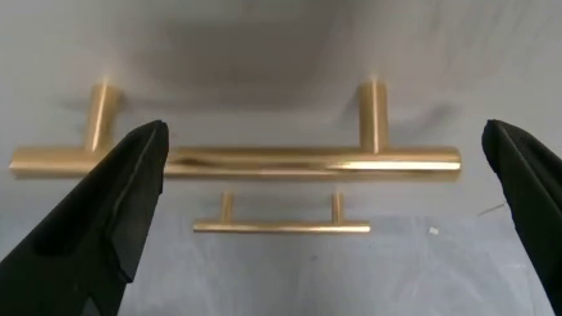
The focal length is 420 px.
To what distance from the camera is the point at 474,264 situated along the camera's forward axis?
50.4 cm

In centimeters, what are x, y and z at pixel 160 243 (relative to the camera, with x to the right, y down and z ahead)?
(-15.6, 11.1, 55.3)

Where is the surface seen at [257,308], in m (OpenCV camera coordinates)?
(-0.028, 0.185, 0.520)

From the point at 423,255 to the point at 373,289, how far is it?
0.246 feet

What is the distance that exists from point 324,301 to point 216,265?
0.465 feet

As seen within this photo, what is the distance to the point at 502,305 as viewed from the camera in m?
0.49

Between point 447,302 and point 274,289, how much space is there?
208 mm

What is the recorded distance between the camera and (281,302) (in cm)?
51.9

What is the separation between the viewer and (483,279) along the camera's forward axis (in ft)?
1.64

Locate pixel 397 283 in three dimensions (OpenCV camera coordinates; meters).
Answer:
(0.142, 0.153, 0.509)

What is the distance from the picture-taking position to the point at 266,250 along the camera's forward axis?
536 mm

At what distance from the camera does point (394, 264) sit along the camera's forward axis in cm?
51.5

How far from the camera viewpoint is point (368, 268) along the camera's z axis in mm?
517

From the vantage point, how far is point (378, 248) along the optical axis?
1.708 ft

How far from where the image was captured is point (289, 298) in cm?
51.9
